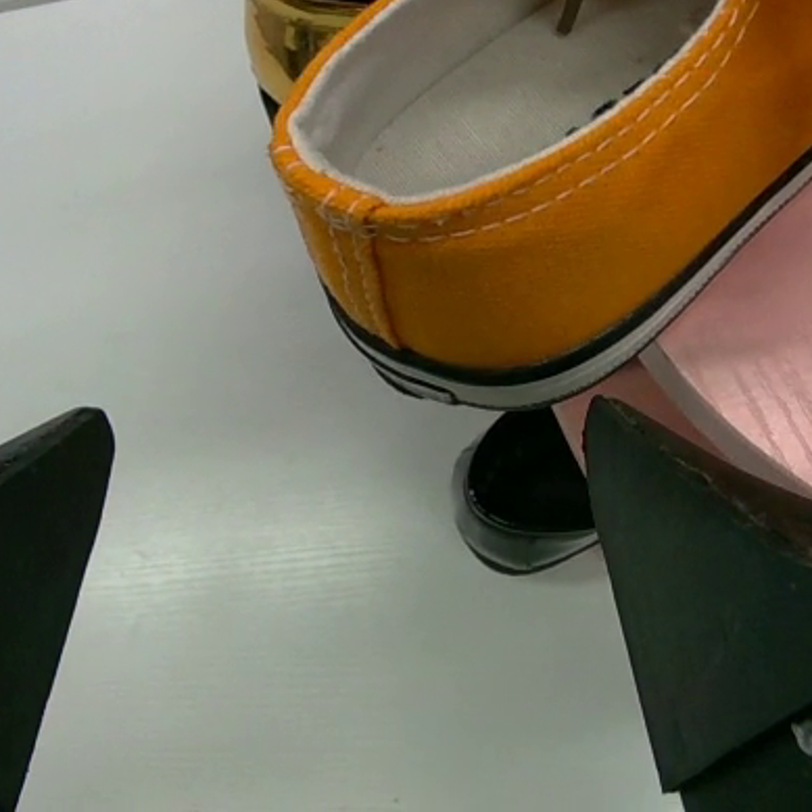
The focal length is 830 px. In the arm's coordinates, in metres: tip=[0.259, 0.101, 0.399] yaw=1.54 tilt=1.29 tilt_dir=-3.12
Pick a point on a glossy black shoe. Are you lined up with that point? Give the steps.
Glossy black shoe: pixel (520, 487)
Spot straight below the gripper: (492, 598)
Error right in the picture ≈ 0.024 m
Error up in the picture ≈ 0.038 m
Picture right, in the arm's axes = (cos(yaw), sin(yaw)) = (cos(1.54), sin(1.54)) = (0.031, 1.000)
Picture up, in the arm's axes = (-sin(yaw), cos(yaw)) = (-1.000, 0.031)
Move = error right · picture right + error up · picture up = 0.024 · (0.031, 1.000) + 0.038 · (-1.000, 0.031) = (-0.037, 0.025) m
New position = tip + move = (0.259, 0.101) + (-0.037, 0.025) = (0.222, 0.126) m
Distance to move = √((-0.037)² + 0.025²) = 0.045 m
Lined up (within 0.02 m)? 0.045 ≥ 0.02, so no
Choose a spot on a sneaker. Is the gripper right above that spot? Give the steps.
Sneaker: pixel (520, 195)
Spot straight below the gripper: (492, 598)
Error right in the picture ≈ 0.035 m
Error up in the picture ≈ 0.016 m
Picture right, in the arm's axes = (cos(yaw), sin(yaw)) = (cos(1.54), sin(1.54)) = (0.031, 1.000)
Picture up, in the arm's axes = (-sin(yaw), cos(yaw)) = (-1.000, 0.031)
Move = error right · picture right + error up · picture up = 0.035 · (0.031, 1.000) + 0.016 · (-1.000, 0.031) = (-0.015, 0.035) m
New position = tip + move = (0.259, 0.101) + (-0.015, 0.035) = (0.244, 0.136) m
Distance to move = √((-0.015)² + 0.035²) = 0.038 m
Lined up (within 0.02 m)? 0.038 ≥ 0.02, so no
